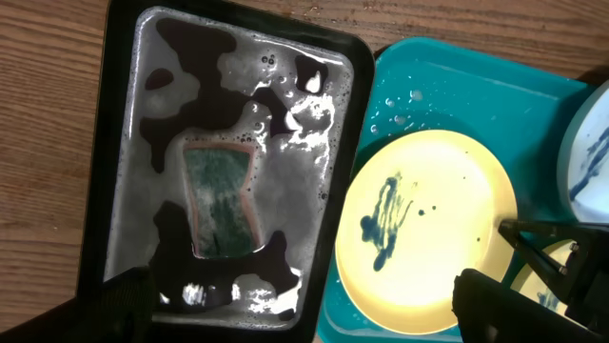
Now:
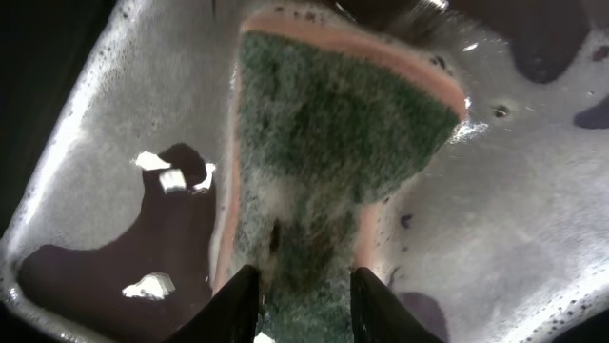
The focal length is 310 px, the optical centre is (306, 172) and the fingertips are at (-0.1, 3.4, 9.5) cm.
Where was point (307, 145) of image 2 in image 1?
[210, 175]
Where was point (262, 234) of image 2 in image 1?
[207, 212]
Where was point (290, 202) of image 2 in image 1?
[212, 196]
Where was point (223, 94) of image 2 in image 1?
[176, 176]
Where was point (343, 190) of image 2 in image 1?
[226, 186]
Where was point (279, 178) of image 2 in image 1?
[206, 189]
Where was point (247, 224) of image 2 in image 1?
[200, 210]
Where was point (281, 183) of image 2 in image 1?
[207, 191]
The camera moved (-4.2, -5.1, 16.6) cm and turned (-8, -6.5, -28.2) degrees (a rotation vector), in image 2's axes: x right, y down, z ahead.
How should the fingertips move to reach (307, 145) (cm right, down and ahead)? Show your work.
In image 1: (210, 175)
Lens distortion: small
Corrected for the turn = (210, 175) rotated by (8, 6.5, 28.2) degrees = (265, 97)
Shift in y = 97 - 145 = -48 px
Pixels from centre = 97 - 172 = -75 px
Depth = (focal length × move down - pixels from centre × move ahead) / shift = (310 × (-5.1) - (-75) × 16.6) / (-48) = (-1581 - (-1245)) / (-48) = -336 / (-48) = 7.0 cm
Right of the camera = (x - centre x) × depth / focal length = (307 - 306) × 7.0 / 310 = 0.0 cm
Down from the camera = (y - centre y) × depth / focal length = (145 - 172) × 7.0 / 310 = -0.6 cm
Offset = (right, down, depth) - fingertips = (0.0, -0.6, 7.0) - (-0.1, 3.4, 9.5) = (0.1, -4.0, -2.5) cm
Between the fingers? no
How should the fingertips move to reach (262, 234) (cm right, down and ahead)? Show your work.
In image 1: (207, 212)
Lens distortion: small
Corrected for the turn = (207, 212) rotated by (8, 6.5, 28.2) degrees = (247, 128)
Shift in y = 128 - 234 = -106 px
Pixels from centre = 128 - 172 = -44 px
Depth = (focal length × move down - pixels from centre × move ahead) / shift = (310 × (-5.1) - (-44) × 16.6) / (-106) = (-1581 - (-730.4)) / (-106) = -850.6 / (-106) = 8.0 cm
Right of the camera = (x - centre x) × depth / focal length = (262 - 306) × 8.0 / 310 = -1.1 cm
Down from the camera = (y - centre y) × depth / focal length = (234 - 172) × 8.0 / 310 = 1.6 cm
Offset = (right, down, depth) - fingertips = (-1.1, 1.6, 8.0) - (-0.1, 3.4, 9.5) = (-1.0, -1.8, -1.5) cm
Between the fingers? no
